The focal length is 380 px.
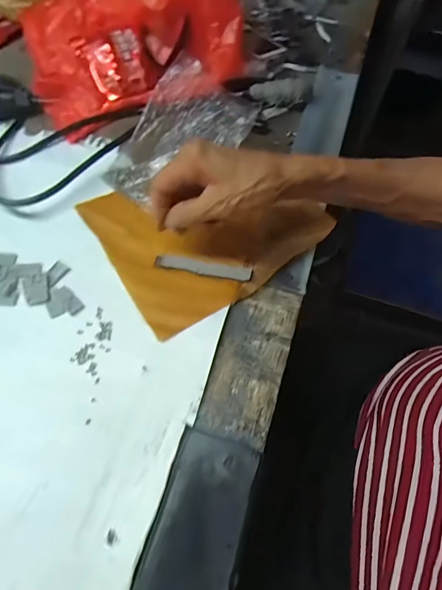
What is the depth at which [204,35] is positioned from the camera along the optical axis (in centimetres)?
44.4

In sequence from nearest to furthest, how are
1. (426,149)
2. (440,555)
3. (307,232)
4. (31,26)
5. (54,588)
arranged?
1. (440,555)
2. (54,588)
3. (307,232)
4. (31,26)
5. (426,149)

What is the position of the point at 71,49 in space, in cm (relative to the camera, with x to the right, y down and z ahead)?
(-18.9, -30.9, 47.7)

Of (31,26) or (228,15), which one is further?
(31,26)

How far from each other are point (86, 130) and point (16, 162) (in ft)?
0.287

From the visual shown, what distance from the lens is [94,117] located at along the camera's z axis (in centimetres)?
45.6

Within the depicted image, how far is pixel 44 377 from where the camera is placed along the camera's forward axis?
1.022 ft

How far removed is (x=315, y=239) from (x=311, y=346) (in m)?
0.849

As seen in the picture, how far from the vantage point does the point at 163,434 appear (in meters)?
0.288

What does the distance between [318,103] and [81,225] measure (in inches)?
12.50

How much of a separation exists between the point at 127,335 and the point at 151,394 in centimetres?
5.4

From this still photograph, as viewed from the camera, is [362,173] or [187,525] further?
[362,173]

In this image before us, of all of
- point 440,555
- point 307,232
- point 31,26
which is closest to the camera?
point 440,555

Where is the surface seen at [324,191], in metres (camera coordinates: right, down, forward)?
(0.082, -0.081, 0.299)

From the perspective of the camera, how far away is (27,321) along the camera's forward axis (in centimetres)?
33.4

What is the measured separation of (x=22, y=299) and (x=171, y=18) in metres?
0.399

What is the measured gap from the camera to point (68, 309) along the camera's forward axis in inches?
13.31

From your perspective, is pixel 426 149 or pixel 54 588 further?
pixel 426 149

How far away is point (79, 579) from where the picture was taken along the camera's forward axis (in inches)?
9.69

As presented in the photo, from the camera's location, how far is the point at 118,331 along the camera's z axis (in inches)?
12.74

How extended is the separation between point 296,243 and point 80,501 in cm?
26.9

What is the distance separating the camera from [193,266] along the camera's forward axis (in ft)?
1.165

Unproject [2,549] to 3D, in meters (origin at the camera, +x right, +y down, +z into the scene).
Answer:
(-0.149, 0.174, 0.258)
